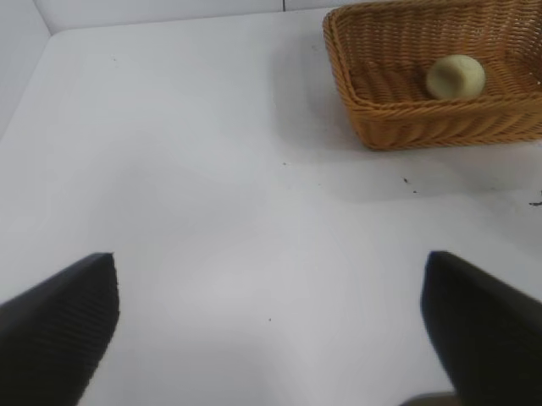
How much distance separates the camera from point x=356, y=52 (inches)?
19.8 in.
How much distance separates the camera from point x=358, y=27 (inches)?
19.0 in.
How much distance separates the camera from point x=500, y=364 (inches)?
3.4 in.
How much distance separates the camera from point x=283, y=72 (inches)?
21.0 in.
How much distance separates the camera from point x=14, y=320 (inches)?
3.3 in.
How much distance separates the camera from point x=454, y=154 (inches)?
17.3 in.
